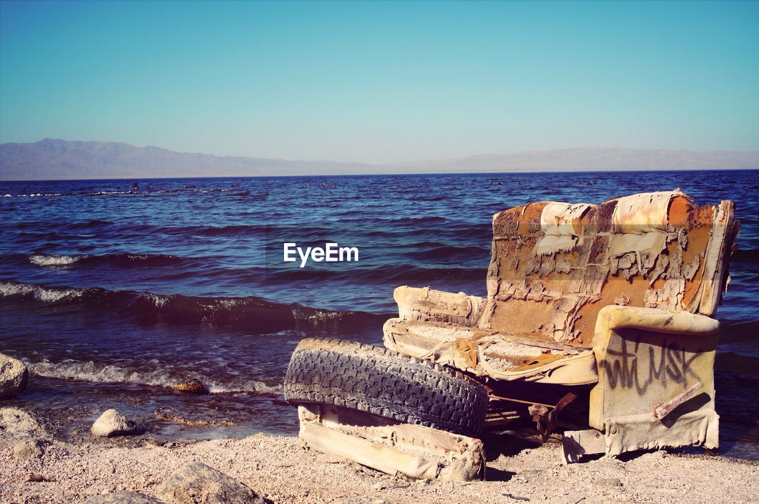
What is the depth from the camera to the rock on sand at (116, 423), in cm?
449.6
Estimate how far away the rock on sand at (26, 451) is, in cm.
377.5
